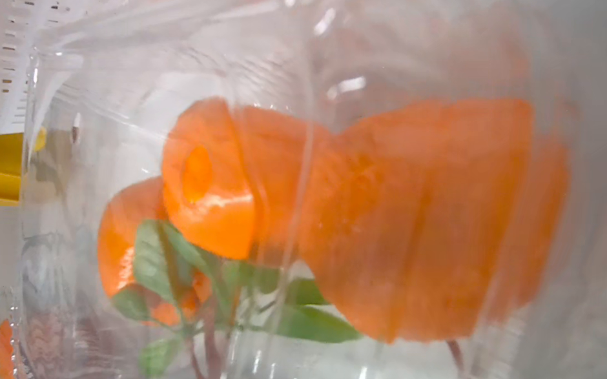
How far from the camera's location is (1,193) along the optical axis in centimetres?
40.1

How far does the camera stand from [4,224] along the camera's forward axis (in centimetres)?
64.1

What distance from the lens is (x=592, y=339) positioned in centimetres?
10.0

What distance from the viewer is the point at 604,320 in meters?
0.098

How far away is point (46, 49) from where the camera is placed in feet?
0.735

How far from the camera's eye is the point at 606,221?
0.102 meters

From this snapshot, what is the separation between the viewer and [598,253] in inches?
4.00
